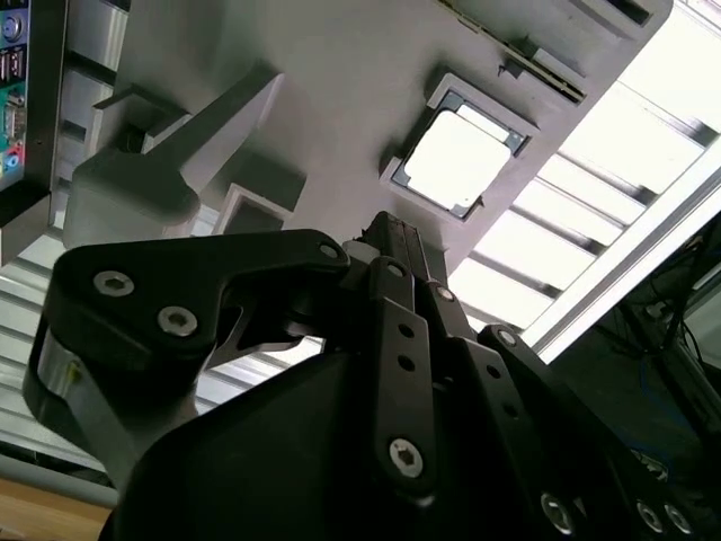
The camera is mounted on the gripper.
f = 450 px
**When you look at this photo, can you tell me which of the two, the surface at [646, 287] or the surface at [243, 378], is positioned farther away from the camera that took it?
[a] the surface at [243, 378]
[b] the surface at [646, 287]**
[b]

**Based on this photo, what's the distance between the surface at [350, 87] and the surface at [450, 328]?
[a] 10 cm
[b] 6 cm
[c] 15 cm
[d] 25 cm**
[c]

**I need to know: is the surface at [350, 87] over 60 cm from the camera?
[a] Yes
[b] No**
[b]

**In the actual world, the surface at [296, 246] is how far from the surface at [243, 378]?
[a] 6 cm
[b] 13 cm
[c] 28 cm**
[c]

